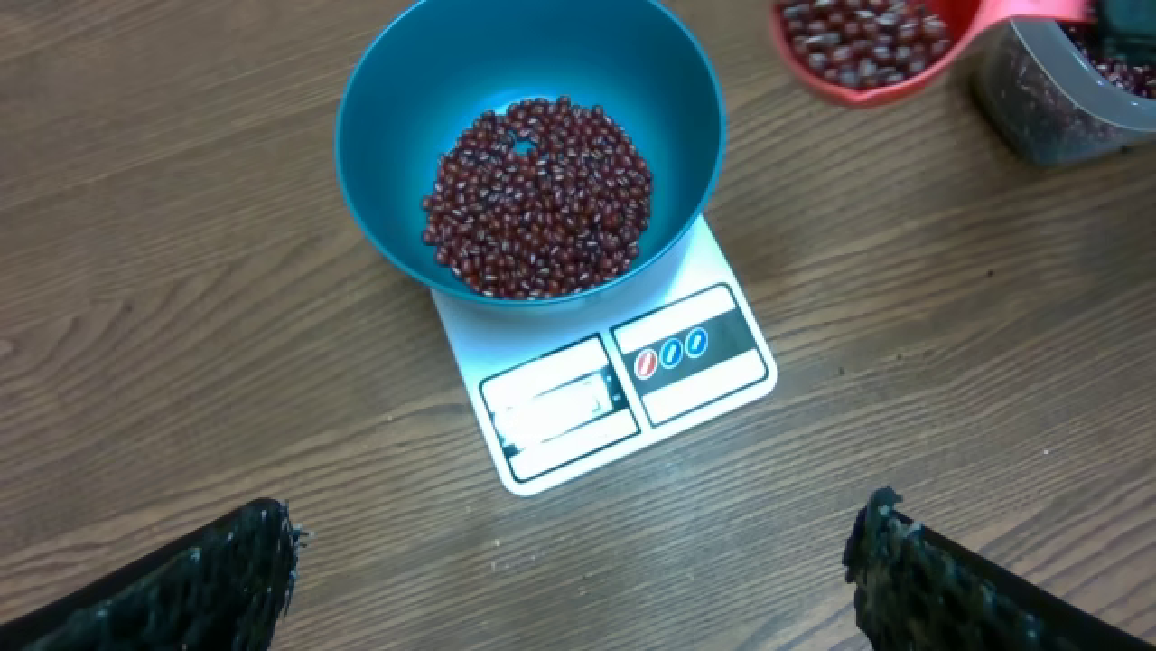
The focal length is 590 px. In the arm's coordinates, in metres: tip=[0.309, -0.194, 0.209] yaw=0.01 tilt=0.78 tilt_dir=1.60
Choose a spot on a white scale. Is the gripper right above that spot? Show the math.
White scale: pixel (596, 377)
Where the gripper would land: (585, 529)
Error right in the image: about 0.006 m
Error up in the image: about 0.074 m
Image right, in the arm's axes = (cos(yaw), sin(yaw)) = (cos(0.01), sin(0.01)) = (1.000, 0.010)
Image up, in the arm's axes = (-sin(yaw), cos(yaw)) = (-0.010, 1.000)
Move = error right * image right + error up * image up = 0.006 * (1.000, 0.010) + 0.074 * (-0.010, 1.000) = (0.005, 0.074) m
Target = tip + move = (0.309, -0.194) + (0.005, 0.074) = (0.314, -0.120) m
Length of the move = sqrt(0.005^2 + 0.074^2) = 0.074 m
Lined up (within 0.02 m)? 0.074 >= 0.02, so no
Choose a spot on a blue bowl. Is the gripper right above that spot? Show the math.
Blue bowl: pixel (472, 55)
Where the gripper would land: (585, 529)
Error right in the image: about -0.058 m
Error up in the image: about 0.230 m
Image right, in the arm's axes = (cos(yaw), sin(yaw)) = (cos(0.01), sin(0.01)) = (1.000, 0.010)
Image up, in the arm's axes = (-sin(yaw), cos(yaw)) = (-0.010, 1.000)
Move = error right * image right + error up * image up = -0.058 * (1.000, 0.010) + 0.230 * (-0.010, 1.000) = (-0.060, 0.229) m
Target = tip + move = (0.309, -0.194) + (-0.060, 0.229) = (0.249, 0.035) m
Length of the move = sqrt((-0.060)^2 + 0.229^2) = 0.237 m
Lined up (within 0.02 m)? 0.237 >= 0.02, so no
